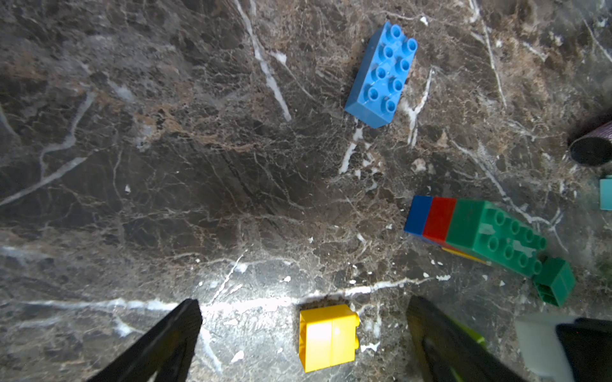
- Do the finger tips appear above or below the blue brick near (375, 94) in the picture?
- below
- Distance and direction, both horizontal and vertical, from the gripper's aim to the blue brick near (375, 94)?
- right 0.053m and up 0.073m
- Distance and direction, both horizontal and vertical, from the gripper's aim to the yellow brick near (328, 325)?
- right 0.019m and down 0.061m
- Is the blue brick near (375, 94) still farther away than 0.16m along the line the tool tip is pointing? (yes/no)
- no
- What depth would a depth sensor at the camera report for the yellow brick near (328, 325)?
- 0.150m
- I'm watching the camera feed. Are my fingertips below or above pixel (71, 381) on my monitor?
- above
